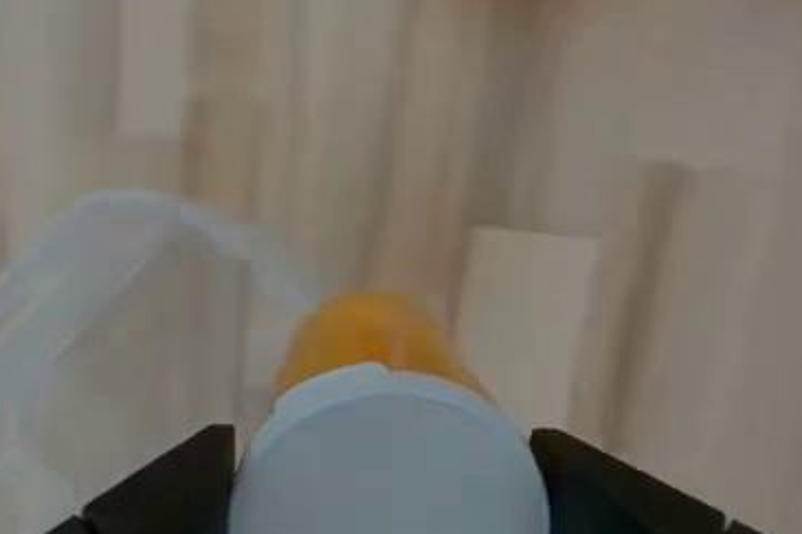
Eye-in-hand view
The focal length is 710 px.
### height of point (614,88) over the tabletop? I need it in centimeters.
0.0 cm

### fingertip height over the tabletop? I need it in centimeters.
13.0 cm

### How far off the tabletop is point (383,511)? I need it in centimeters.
14.7 cm

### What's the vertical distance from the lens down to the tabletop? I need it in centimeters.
23.2 cm

